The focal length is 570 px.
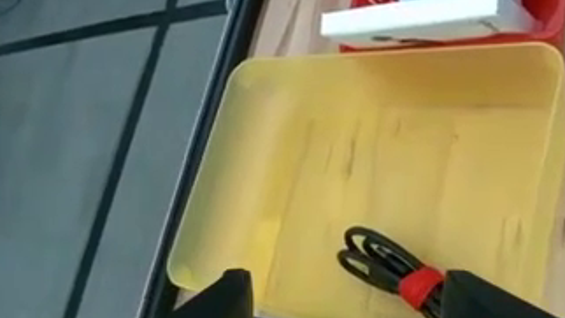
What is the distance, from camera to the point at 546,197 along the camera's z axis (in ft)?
1.013

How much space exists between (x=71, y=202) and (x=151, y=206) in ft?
1.580

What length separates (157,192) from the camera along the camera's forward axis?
6.384 ft

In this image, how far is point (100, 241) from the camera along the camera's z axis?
2037 millimetres

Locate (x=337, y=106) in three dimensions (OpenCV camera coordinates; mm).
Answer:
(46, -43, 472)

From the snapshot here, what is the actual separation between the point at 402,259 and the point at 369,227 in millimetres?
57

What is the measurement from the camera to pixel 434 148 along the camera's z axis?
16.02 inches

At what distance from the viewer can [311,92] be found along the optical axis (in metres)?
0.473

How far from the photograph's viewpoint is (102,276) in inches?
77.14

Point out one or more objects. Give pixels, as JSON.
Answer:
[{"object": "small black cable", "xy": [393, 267]}]

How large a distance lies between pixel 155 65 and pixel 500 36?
2.004 meters

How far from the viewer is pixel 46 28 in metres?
2.911

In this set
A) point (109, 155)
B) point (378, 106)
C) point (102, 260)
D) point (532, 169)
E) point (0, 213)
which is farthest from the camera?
point (0, 213)

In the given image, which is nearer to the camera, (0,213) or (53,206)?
(53,206)

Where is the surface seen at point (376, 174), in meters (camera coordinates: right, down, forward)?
(0.071, 0.012, 0.428)

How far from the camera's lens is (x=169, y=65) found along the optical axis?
7.112 feet

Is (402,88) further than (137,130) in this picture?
No

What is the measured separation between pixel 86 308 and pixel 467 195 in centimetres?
182.9
